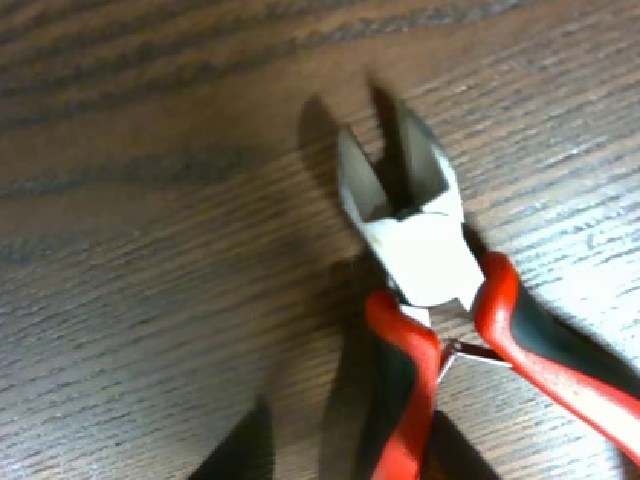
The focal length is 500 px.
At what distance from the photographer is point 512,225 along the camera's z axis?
0.265 feet

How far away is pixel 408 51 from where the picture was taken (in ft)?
0.237

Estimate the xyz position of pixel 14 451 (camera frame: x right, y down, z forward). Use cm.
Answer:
(-6.1, 4.3, 10.1)

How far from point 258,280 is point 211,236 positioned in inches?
0.43

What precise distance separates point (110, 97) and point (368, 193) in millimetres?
41

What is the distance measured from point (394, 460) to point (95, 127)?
0.075 metres

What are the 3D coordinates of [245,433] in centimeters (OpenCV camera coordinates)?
(-1.2, 3.1, 8.0)

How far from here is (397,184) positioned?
3.10 inches

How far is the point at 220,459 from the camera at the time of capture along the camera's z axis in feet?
0.234

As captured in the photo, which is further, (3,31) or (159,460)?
(159,460)

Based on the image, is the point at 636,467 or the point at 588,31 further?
the point at 636,467

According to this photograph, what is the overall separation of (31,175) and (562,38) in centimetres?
8.4

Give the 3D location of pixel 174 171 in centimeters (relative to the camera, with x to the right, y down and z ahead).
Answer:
(-2.3, -1.1, 8.0)

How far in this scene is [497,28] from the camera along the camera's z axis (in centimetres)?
7.1

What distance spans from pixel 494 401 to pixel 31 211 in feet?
0.291

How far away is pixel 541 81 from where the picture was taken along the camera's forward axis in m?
0.073

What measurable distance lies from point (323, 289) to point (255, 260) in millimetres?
13

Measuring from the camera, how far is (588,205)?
0.079 meters

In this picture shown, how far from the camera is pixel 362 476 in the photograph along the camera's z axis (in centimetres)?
9.8

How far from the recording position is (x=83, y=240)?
84 mm

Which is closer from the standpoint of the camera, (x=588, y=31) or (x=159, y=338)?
(x=588, y=31)
